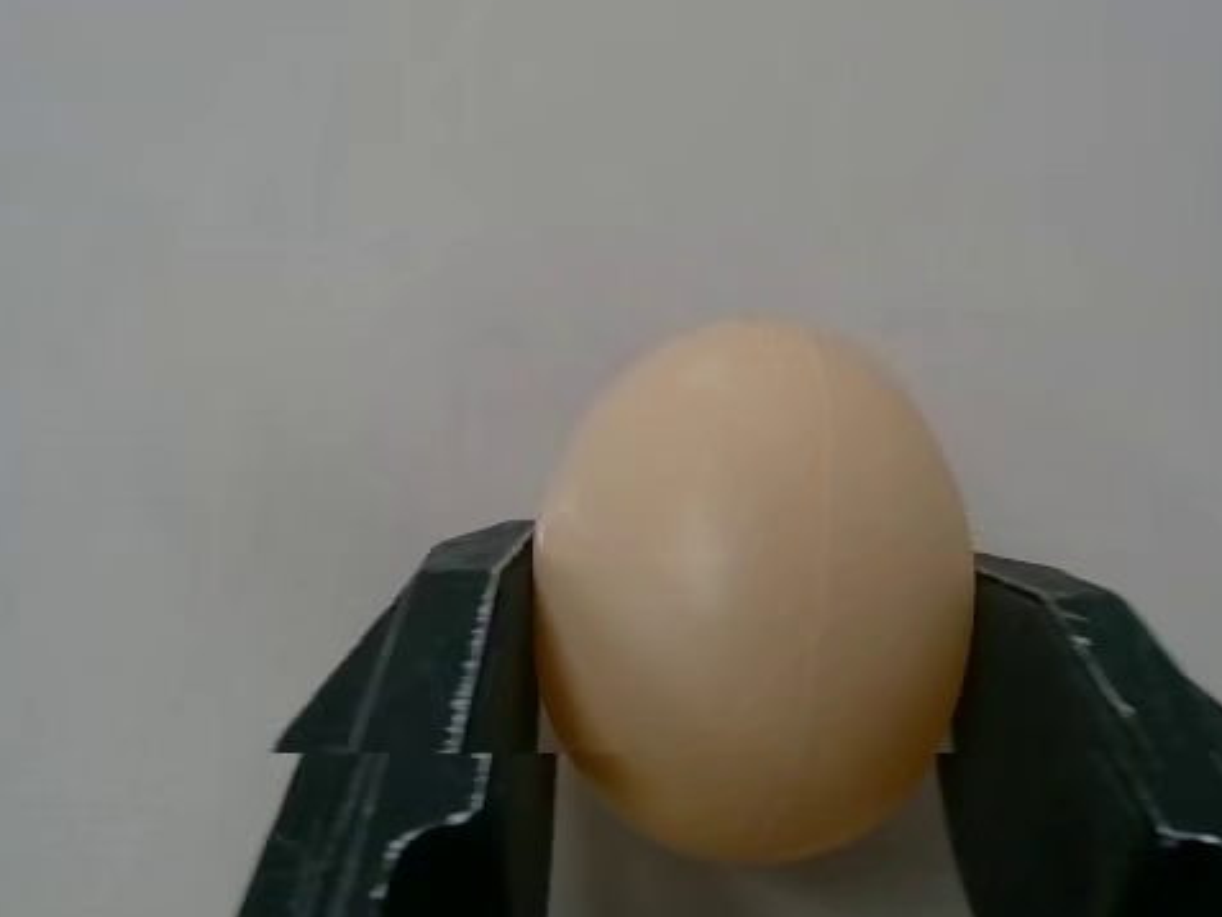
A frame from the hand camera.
Would you mind estimating how wide the egg is, in mm?

Roughly 36 mm.

